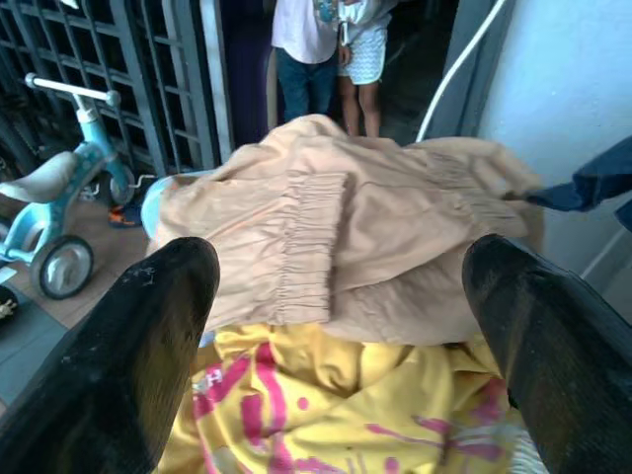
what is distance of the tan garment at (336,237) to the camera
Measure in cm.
22.9 centimeters
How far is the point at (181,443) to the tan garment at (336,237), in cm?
13.9 centimeters
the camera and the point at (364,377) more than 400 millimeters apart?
no
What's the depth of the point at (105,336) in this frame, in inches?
2.4 inches
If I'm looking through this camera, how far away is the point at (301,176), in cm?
26.4 centimeters
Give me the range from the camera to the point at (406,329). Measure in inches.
8.7 inches
